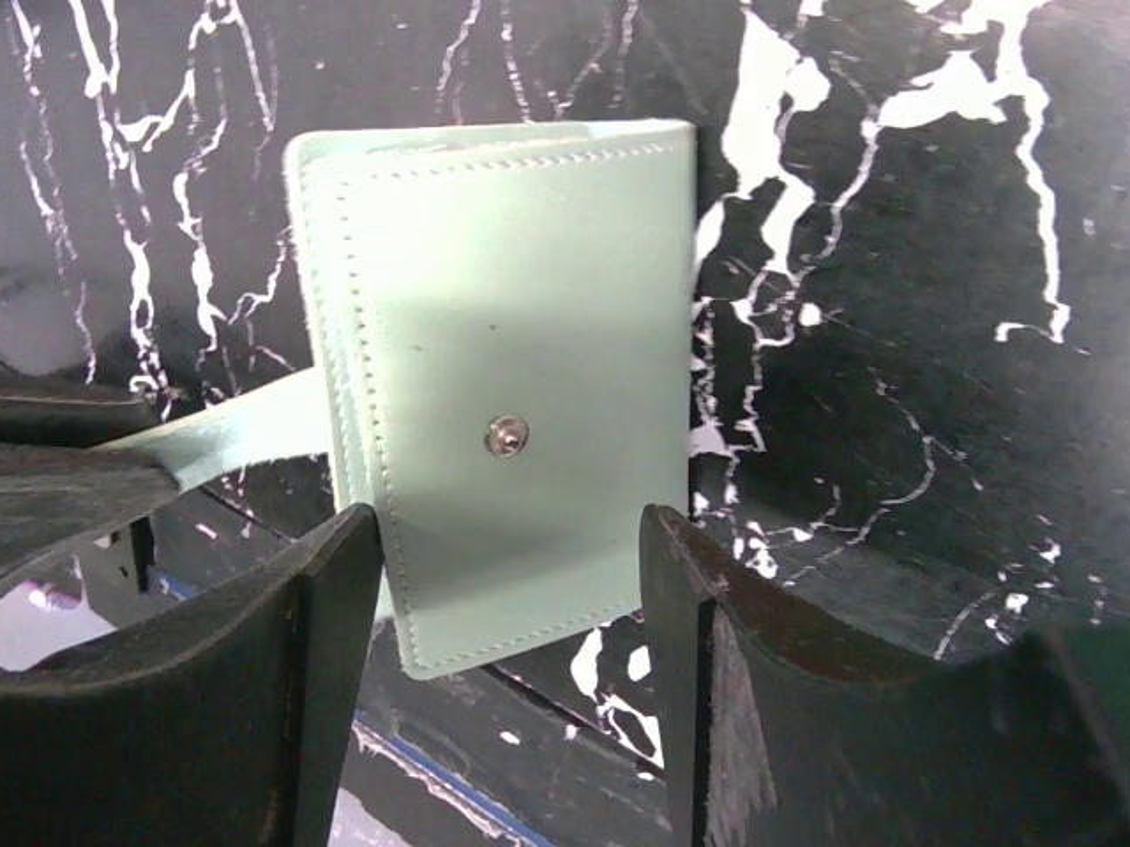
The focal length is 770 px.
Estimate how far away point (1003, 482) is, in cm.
15.0
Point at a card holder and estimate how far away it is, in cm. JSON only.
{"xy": [497, 237], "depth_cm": 13.5}
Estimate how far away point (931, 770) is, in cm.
4.7
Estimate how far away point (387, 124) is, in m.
0.190
